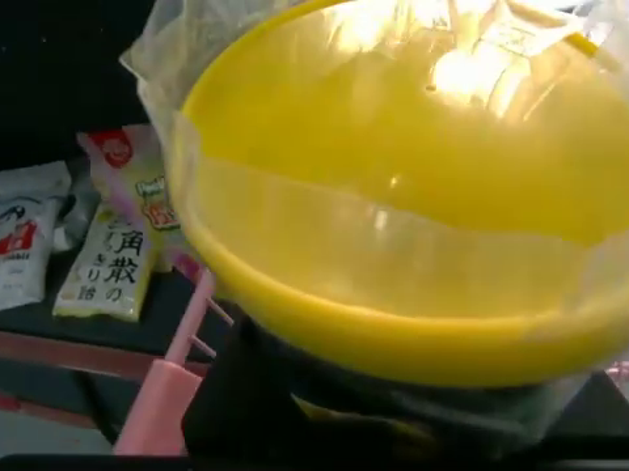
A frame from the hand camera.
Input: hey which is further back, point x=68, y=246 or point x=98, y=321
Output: point x=68, y=246
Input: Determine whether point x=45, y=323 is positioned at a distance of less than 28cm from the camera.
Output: nope
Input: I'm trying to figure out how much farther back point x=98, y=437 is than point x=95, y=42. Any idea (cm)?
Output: about 44.2cm
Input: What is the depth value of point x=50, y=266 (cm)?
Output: about 60.7cm
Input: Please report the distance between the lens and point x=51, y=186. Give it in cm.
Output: about 64.4cm
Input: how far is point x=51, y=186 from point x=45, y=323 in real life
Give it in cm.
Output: about 20.5cm
